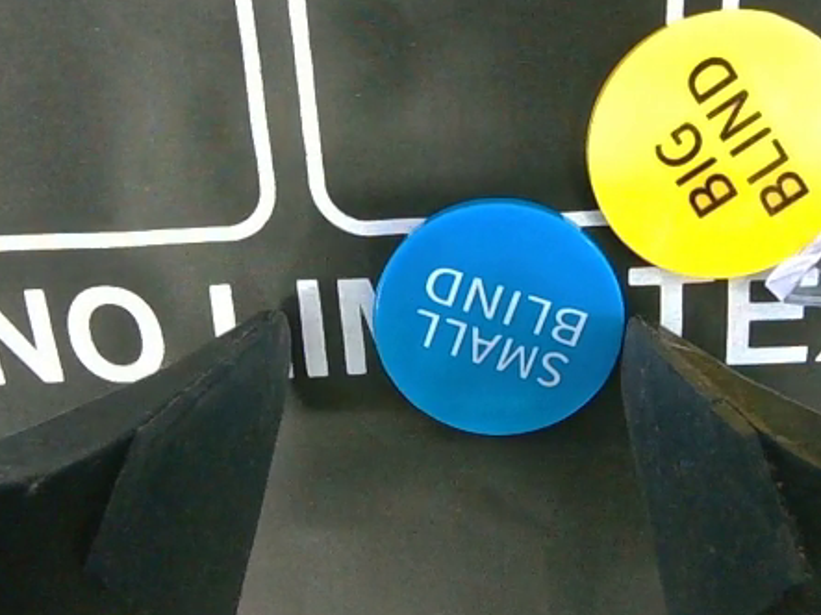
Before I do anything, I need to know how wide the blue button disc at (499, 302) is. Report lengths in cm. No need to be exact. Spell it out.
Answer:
Five centimetres.
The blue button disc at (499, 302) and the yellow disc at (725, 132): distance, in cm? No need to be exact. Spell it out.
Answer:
Five centimetres.
